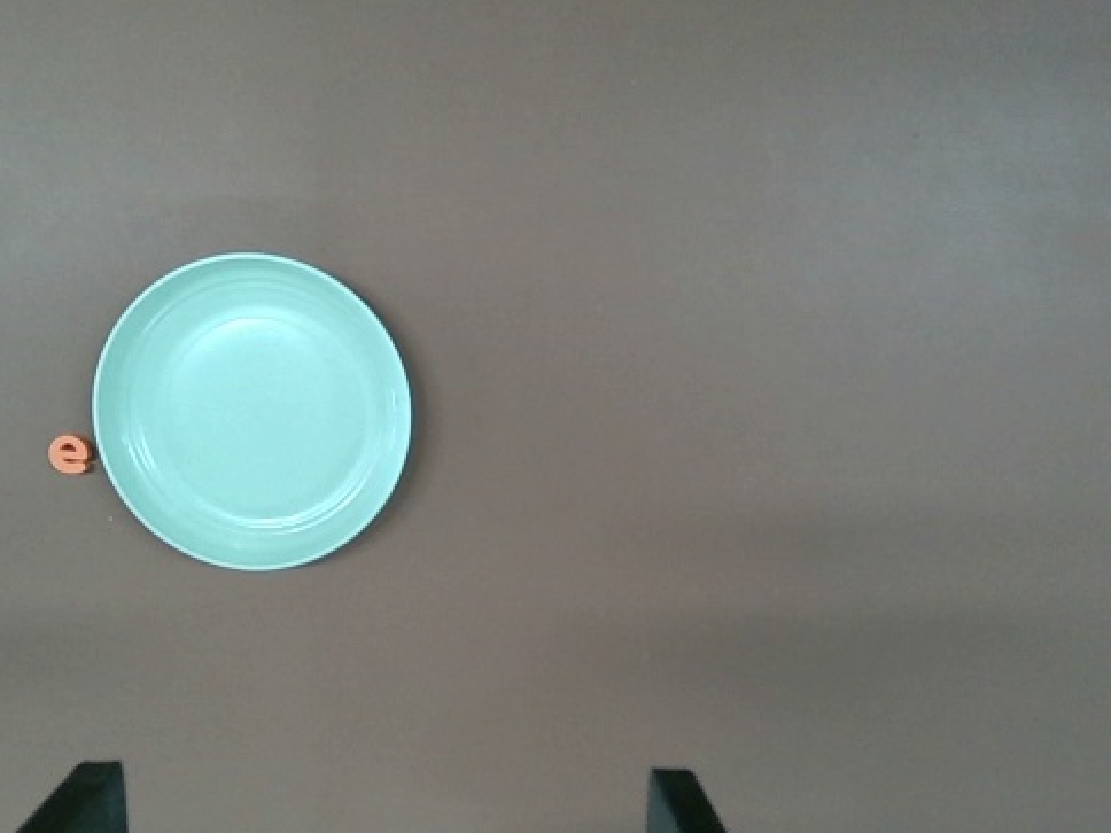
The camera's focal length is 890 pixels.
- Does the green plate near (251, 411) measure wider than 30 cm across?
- no
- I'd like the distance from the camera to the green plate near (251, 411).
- about 57.5 cm
